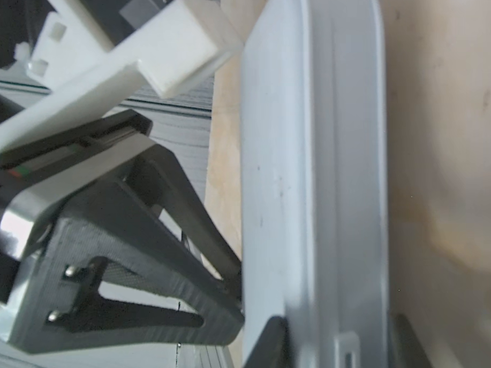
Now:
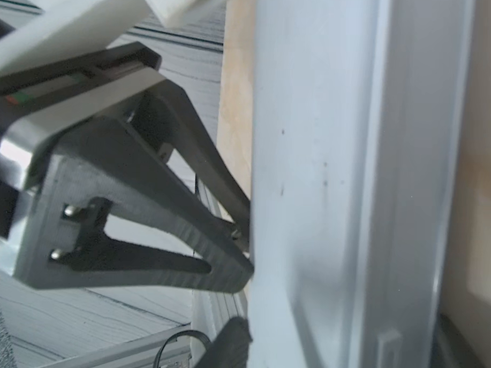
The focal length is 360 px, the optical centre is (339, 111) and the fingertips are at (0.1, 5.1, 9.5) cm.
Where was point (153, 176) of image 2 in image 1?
[150, 234]
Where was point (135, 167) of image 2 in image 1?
[133, 226]
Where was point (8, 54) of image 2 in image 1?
[17, 130]
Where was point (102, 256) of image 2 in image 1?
[95, 318]
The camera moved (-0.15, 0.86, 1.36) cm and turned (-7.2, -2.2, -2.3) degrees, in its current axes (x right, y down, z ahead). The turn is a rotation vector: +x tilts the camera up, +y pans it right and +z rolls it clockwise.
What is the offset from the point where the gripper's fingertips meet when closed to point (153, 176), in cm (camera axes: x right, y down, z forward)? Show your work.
In image 1: (150, 234)
Lens distortion: small, but non-square pixels can throw off triangulation
Estimated depth ≈ 12.5 cm
Right of the camera ≈ -6.5 cm
Down from the camera ≈ 2.1 cm
Offset = (right, down, depth) − fingertips = (-6.5, 2.1, 12.5) − (0.1, 5.1, 9.5) = (-6.6, -3.0, 3.0) cm
If I closed now, would that point be between the fingertips? no
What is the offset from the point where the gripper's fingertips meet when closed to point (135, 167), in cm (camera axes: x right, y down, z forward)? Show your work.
In image 1: (133, 226)
Lens distortion: small, but non-square pixels can throw off triangulation
Estimated depth ≈ 12.2 cm
Right of the camera = (x − centre x) × depth / focal length = (135 − 339) × 12.2 / 360 = -6.9 cm
Down from the camera = (y − centre y) × depth / focal length = (167 − 111) × 12.2 / 360 = 1.9 cm
Offset = (right, down, depth) − fingertips = (-6.9, 1.9, 12.2) − (0.1, 5.1, 9.5) = (-7.0, -3.2, 2.7) cm
If I closed now, would that point be between the fingertips? no
